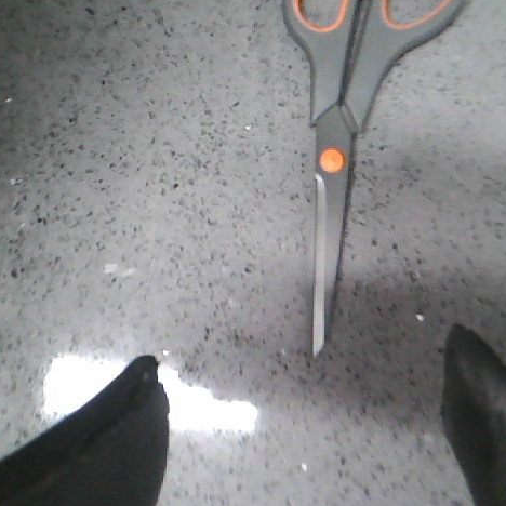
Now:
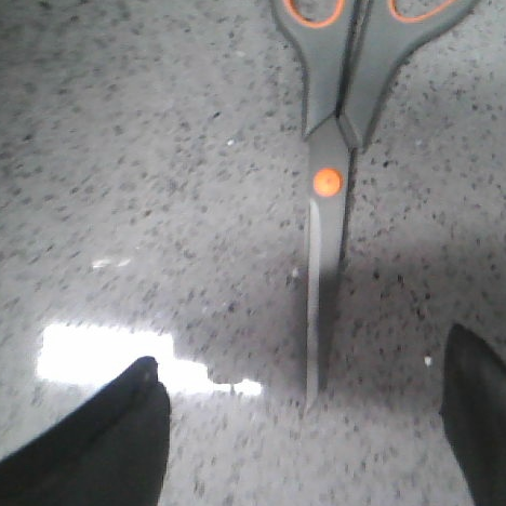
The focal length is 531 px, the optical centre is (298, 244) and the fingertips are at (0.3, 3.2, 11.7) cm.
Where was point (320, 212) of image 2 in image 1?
[325, 187]
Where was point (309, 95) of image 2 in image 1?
[316, 88]
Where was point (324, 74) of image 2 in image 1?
[329, 70]
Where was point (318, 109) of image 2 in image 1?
[323, 99]
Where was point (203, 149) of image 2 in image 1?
[224, 133]
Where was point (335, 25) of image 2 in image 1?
[338, 31]
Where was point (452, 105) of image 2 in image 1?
[437, 100]
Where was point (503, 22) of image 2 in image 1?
[479, 32]
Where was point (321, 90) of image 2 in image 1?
[326, 83]
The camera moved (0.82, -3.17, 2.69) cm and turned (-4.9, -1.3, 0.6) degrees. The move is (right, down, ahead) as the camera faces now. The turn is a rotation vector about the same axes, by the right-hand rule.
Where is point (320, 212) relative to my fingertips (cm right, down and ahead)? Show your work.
Same point in image 1: (325, 187)
Lens distortion: small
With the camera's turn undone = (325, 187) rotated by (4.9, 1.3, -0.6) degrees = (337, 140)
Disparity in y = 140 - 212 = -72 px
Pixels from centre = 140 - 244 = -104 px
Depth = (focal length * move down - pixels from centre * move ahead) / disparity = (531 * (-3.17) - (-104) * 2.69) / (-72) = (-1683.27 - (-279.76)) / (-72) = -1403.51 / (-72) = 19.5 cm
Right of the camera = (x - centre x) * depth / focal length = (320 - 298) * 19.5 / 531 = 0.8 cm
Down from the camera = (y - centre y) * depth / focal length = (212 - 244) * 19.5 / 531 = -1.2 cm
From the fingertips = (right, down, depth) - fingertips = (0.8, -1.2, 19.5) - (0.3, 3.2, 11.7) = (0.5, -4.4, 7.8) cm
Between the fingers? no
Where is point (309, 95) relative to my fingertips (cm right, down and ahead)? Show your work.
Same point in image 1: (316, 88)
Lens distortion: small
With the camera's turn undone = (316, 88) rotated by (4.9, 1.3, -0.6) degrees = (327, 37)
Disparity in y = 37 - 95 = -58 px
Pixels from centre = 37 - 244 = -207 px
Depth = (focal length * move down - pixels from centre * move ahead) / disparity = (531 * (-3.17) - (-207) * 2.69) / (-58) = (-1683.27 - (-556.83)) / (-58) = -1126.44 / (-58) = 19.4 cm
Right of the camera = (x - centre x) * depth / focal length = (309 - 298) * 19.4 / 531 = 0.4 cm
Down from the camera = (y - centre y) * depth / focal length = (95 - 244) * 19.4 / 531 = -5.4 cm
From the fingertips = (right, down, depth) - fingertips = (0.4, -5.4, 19.4) - (0.3, 3.2, 11.7) = (0.1, -8.6, 7.7) cm
Between the fingers? no
